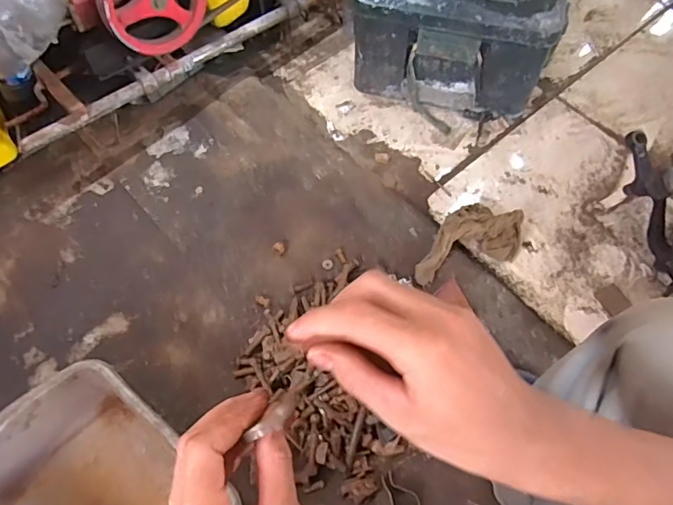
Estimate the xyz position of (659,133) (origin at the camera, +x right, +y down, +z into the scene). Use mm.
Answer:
(643, -239, 999)

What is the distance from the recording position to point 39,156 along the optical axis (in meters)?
1.006

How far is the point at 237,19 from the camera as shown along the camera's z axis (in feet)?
3.502

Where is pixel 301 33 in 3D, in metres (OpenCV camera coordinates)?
(-0.080, -0.509, 1.157)

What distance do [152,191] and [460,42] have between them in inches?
25.11

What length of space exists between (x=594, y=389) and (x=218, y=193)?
2.439ft

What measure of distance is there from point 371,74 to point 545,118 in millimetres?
369

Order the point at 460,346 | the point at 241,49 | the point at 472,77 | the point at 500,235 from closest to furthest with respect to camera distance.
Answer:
the point at 460,346, the point at 500,235, the point at 472,77, the point at 241,49

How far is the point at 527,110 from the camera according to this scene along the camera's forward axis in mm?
1042

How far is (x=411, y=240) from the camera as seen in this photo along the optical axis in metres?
0.895

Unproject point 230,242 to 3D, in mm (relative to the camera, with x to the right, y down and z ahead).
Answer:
(-192, -19, 913)

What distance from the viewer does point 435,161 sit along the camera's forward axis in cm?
99.9

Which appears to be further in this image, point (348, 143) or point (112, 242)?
point (348, 143)

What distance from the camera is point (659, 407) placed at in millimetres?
331

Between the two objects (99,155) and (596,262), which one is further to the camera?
(99,155)

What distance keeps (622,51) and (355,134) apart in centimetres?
63.0

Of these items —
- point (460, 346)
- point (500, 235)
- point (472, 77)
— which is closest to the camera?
point (460, 346)

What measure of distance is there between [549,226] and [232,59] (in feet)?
2.497

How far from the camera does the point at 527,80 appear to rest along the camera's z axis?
0.933 m

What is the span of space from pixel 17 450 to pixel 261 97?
74.7cm

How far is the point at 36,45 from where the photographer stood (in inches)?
31.61

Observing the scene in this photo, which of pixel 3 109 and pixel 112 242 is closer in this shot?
pixel 112 242

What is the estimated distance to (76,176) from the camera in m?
0.993
